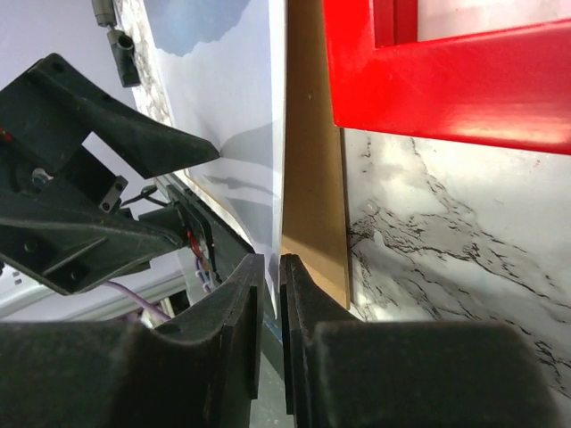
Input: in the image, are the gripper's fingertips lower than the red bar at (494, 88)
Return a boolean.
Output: True
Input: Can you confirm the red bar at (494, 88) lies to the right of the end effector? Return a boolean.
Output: True
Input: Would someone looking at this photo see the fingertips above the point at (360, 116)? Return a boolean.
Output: False
